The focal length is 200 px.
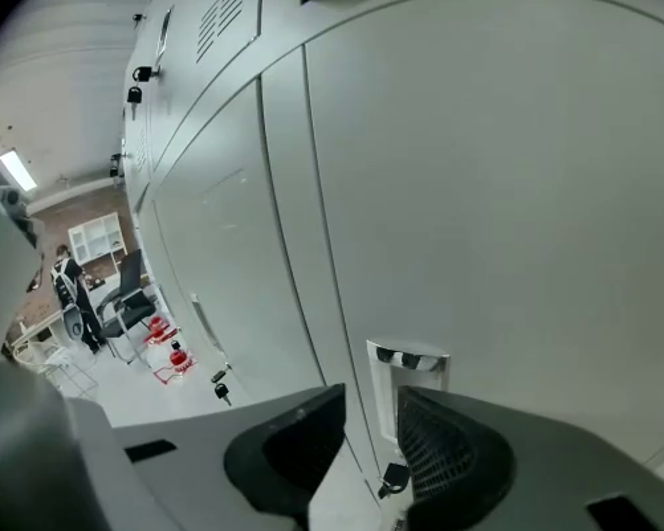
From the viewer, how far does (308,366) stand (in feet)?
0.562

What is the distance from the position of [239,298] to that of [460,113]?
8.81 inches

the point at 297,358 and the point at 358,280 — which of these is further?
the point at 297,358

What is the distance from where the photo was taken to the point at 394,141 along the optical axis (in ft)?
0.280

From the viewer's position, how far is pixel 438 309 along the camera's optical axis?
0.320 feet

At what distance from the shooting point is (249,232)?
164 millimetres

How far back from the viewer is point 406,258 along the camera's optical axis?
10.0 cm

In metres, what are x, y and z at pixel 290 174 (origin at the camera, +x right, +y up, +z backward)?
(-0.027, 0.058, -0.124)

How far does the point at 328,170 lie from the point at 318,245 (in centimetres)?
4.6

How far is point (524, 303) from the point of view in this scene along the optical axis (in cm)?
6.9

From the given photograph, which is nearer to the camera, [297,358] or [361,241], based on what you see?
[361,241]

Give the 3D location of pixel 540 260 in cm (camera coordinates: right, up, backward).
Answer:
(9.3, 0.5, -6.1)

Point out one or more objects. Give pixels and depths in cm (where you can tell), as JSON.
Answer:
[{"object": "low locker door", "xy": [540, 209], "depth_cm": 5.7}, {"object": "small key", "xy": [392, 478]}]

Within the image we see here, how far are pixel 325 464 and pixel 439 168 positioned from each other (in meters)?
0.151

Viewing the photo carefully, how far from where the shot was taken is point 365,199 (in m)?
0.102

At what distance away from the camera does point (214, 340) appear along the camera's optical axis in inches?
11.17

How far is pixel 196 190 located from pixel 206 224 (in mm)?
39

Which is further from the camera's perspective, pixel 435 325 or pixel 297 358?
pixel 297 358
